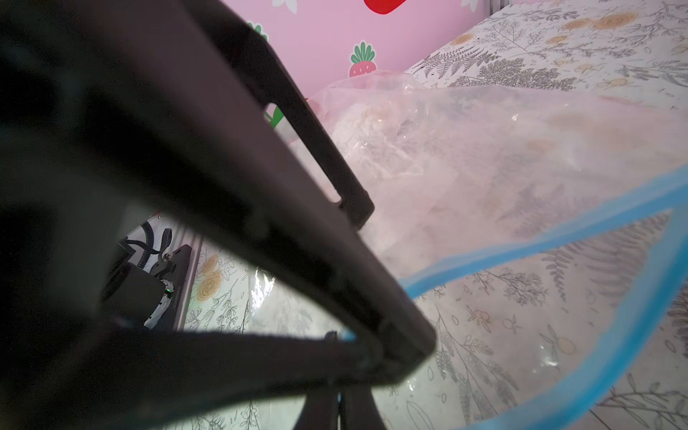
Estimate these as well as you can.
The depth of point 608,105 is 22.9 cm.
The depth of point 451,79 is 39.0 cm.
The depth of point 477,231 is 20.4 cm.
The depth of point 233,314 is 26.1 cm.
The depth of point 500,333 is 15.3 cm.
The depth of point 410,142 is 32.8 cm.
